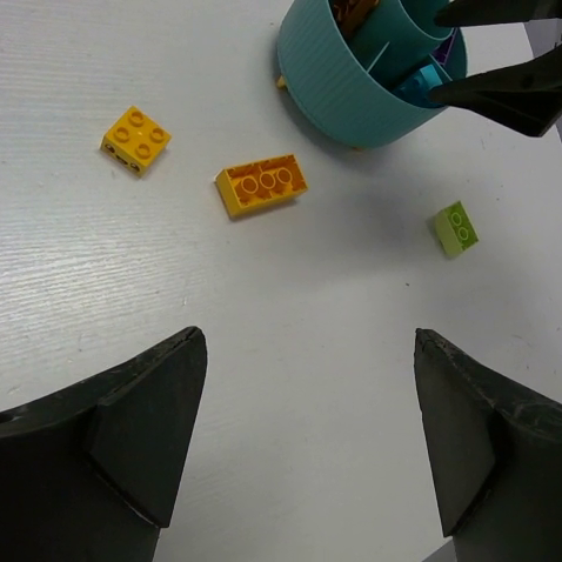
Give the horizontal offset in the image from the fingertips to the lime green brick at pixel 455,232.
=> 13.3 centimetres to the right
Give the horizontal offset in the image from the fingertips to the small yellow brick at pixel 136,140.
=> 12.0 centimetres to the left
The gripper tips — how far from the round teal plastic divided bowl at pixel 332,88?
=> Approximately 25.9 centimetres
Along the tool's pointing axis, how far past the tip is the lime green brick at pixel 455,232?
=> Approximately 25.2 centimetres
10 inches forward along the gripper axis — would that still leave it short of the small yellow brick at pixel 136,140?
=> No
